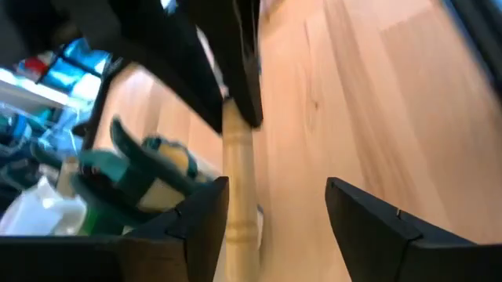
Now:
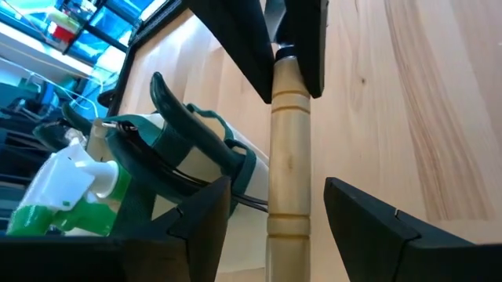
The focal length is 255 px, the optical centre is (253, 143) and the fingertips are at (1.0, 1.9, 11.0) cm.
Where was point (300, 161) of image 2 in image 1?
[246, 184]
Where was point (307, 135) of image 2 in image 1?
[250, 163]
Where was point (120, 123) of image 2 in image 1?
[82, 165]
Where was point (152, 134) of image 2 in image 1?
[119, 169]
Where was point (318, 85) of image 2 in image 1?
[256, 121]
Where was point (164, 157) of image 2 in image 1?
[126, 192]
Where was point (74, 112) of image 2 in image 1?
[43, 149]
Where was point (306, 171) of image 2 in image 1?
[252, 192]
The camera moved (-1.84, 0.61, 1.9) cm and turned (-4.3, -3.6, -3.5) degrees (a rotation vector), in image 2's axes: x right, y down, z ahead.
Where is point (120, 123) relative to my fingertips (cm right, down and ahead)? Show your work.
In image 1: (82, 165)
Lens distortion: small
Without the rotation = (82, 165) rotated by (4.3, 3.6, 3.5) degrees = (104, 136)
Disparity in x = 104 − 120 = -16 px
Pixels from centre = 104 − 253 = -149 px
Depth = (focal length × move right − pixels from centre × move ahead) / disparity = (255 × (-1.84) − (-149) × 1.9) / (-16) = (-469.2 − (-283.1)) / (-16) = -186.1 / (-16) = 11.6 cm
Right of the camera = (x − centre x) × depth / focal length = (120 − 253) × 11.6 / 255 = -6.1 cm
Down from the camera = (y − centre y) × depth / focal length = (123 − 143) × 11.6 / 255 = -0.9 cm
Offset = (right, down, depth) − fingertips = (-6.1, -0.9, 11.6) − (1.0, 1.9, 11.0) = (-7.1, -2.8, 0.6) cm
If I closed now, would that point be between the fingertips? no
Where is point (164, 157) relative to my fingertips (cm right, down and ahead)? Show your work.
In image 1: (126, 192)
Lens distortion: small
Without the rotation = (126, 192) rotated by (4.3, 3.6, 3.5) degrees = (145, 164)
Disparity in x = 145 − 164 = -19 px
Pixels from centre = 145 − 253 = -108 px
Depth = (focal length × move right − pixels from centre × move ahead) / disparity = (255 × (-1.84) − (-108) × 1.9) / (-19) = (-469.2 − (-205.2)) / (-19) = -264 / (-19) = 13.9 cm
Right of the camera = (x − centre x) × depth / focal length = (164 − 253) × 13.9 / 255 = -4.9 cm
Down from the camera = (y − centre y) × depth / focal length = (157 − 143) × 13.9 / 255 = 0.8 cm
Offset = (right, down, depth) − fingertips = (-4.9, 0.8, 13.9) − (1.0, 1.9, 11.0) = (-5.9, -1.1, 2.9) cm
If I closed now, would that point be between the fingertips? no
